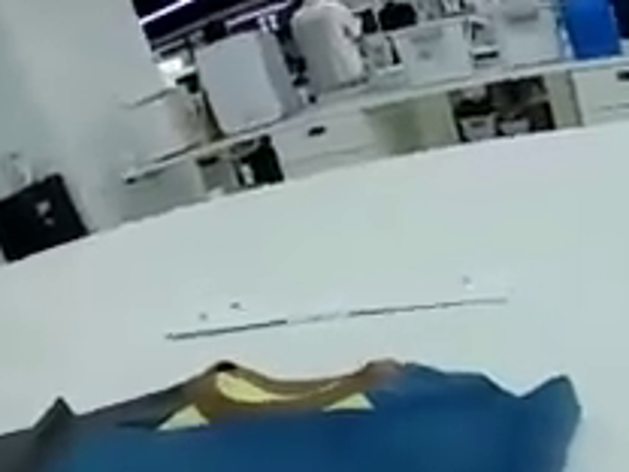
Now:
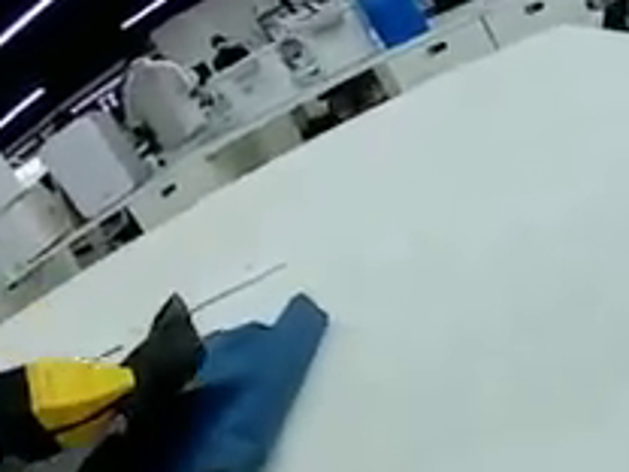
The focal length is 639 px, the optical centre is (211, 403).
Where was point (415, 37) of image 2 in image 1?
[606, 57]
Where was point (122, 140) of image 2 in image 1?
[279, 66]
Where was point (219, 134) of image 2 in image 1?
[380, 90]
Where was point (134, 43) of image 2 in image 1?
out of view
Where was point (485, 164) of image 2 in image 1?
out of view
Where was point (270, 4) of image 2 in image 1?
out of view
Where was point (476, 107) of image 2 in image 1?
out of view
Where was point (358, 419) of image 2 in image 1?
out of view
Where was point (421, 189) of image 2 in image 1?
out of view
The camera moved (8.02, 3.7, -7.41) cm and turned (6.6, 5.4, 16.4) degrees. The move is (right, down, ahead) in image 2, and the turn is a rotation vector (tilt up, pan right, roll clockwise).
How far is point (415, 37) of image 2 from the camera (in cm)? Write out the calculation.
Match in image 1: (606, 57)
Lens distortion: too large to triangulate
Depth ≈ 194.9 cm
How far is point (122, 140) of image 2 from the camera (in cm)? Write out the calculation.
Match in image 1: (279, 66)
Lens distortion: too large to triangulate
Depth ≈ 256.6 cm
